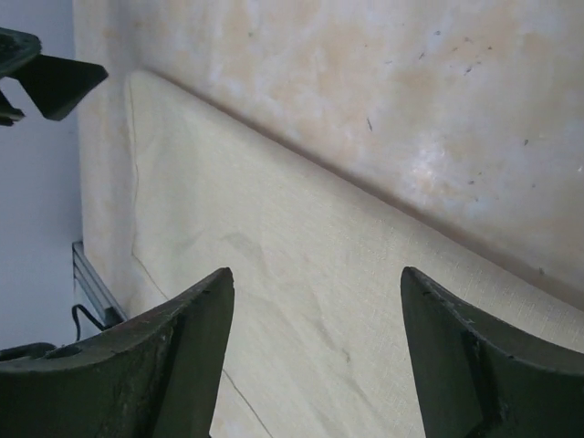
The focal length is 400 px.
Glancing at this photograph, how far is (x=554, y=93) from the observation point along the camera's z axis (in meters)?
0.144

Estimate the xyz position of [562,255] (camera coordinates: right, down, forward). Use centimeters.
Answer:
(10.9, 1.5, 14.9)

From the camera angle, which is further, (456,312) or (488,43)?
(488,43)

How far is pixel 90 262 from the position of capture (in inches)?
28.44

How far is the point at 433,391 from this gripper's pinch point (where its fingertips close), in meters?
0.060

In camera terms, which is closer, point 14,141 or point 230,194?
point 230,194

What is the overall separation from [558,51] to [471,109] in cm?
3.9

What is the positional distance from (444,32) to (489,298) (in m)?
0.125

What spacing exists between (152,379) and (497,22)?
0.179 meters

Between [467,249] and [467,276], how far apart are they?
1.3cm

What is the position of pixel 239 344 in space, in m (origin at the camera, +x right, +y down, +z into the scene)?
(-0.046, 0.112, 0.356)

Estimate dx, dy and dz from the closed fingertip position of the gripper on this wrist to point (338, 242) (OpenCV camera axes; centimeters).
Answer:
(2.0, -0.7, 9.7)

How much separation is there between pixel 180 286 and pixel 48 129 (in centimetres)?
43.3

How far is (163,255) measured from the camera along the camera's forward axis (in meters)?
0.461

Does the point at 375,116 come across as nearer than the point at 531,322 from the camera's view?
No

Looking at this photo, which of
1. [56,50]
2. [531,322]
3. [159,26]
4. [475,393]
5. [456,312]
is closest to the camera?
[475,393]

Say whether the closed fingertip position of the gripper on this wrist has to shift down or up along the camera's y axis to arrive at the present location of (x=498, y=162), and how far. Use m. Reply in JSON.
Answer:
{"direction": "up", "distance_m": 0.046}

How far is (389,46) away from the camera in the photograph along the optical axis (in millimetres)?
200

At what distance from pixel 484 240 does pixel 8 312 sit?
2.833 feet

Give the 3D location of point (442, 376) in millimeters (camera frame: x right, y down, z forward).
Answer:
(38, 40, 95)

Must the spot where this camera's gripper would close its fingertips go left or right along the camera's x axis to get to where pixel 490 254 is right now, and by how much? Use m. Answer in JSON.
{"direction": "right", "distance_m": 0.081}

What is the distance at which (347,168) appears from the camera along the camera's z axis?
0.763 feet

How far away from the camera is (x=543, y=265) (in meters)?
0.155

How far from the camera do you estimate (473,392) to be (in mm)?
76

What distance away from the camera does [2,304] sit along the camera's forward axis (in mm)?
753

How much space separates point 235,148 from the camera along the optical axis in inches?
12.60

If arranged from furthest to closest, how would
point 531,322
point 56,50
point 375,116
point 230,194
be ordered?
point 56,50, point 230,194, point 375,116, point 531,322
